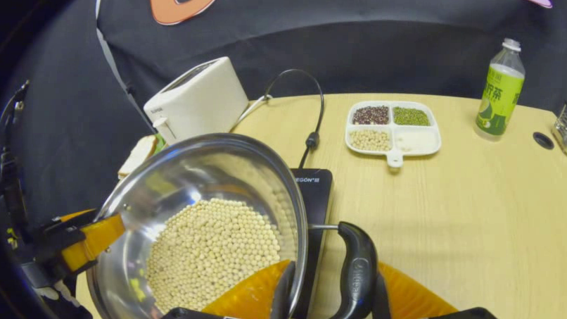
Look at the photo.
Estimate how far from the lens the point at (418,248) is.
20.6 cm

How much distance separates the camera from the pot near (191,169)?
26.3 cm

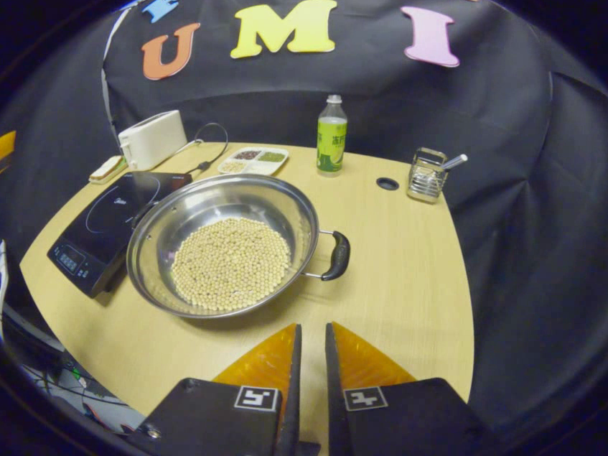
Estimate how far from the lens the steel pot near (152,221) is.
31.9 cm

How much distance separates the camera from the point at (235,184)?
38.8 cm

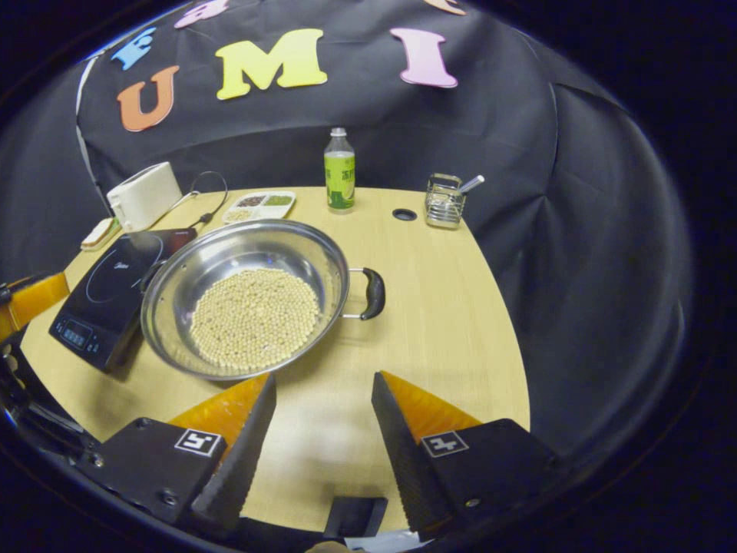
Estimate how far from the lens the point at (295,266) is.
36.1 cm

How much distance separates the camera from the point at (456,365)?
28.1 cm

